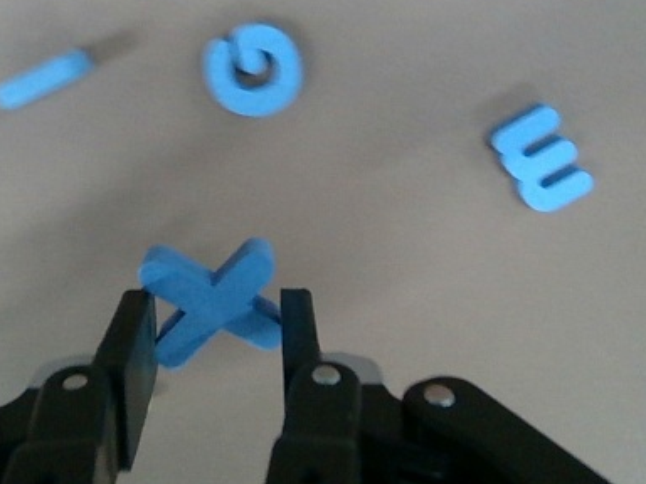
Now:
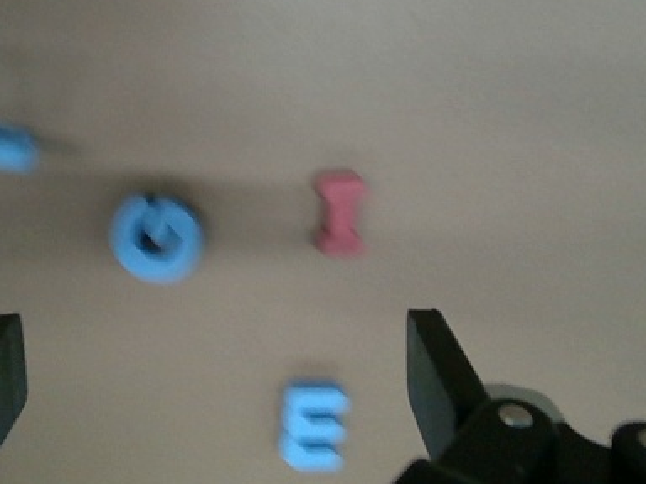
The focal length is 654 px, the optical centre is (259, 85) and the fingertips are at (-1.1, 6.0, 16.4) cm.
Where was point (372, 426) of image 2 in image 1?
[593, 124]
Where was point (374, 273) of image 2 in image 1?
out of view
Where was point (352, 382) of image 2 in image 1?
[551, 92]
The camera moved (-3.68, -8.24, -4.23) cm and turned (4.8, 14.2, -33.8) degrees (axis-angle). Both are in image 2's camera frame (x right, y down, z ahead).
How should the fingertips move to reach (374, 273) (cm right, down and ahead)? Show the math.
In image 1: out of view, so can't triangulate
Estimated depth: about 26.5 cm
Right of the camera = (x - centre x) * depth / focal length = (374 - 259) * 26.5 / 654 = 4.7 cm
Down from the camera = (y - centre y) * depth / focal length = (273 - 85) * 26.5 / 654 = 7.6 cm
From the fingertips = (right, down, depth) - fingertips = (4.7, 7.6, 26.5) - (-1.1, 6.0, 16.4) = (5.8, 1.6, 10.1) cm
Is that point where the fingertips would close? no
